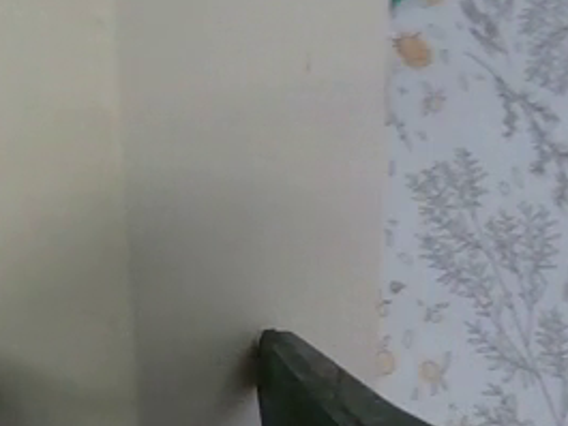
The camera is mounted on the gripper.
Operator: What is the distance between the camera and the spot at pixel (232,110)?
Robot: Roughly 125 mm.
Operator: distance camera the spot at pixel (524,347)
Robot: Roughly 476 mm.
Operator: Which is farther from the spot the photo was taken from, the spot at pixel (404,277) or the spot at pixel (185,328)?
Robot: The spot at pixel (404,277).
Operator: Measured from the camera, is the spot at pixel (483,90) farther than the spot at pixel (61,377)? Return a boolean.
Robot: True
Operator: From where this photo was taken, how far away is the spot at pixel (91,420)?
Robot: Roughly 130 mm.
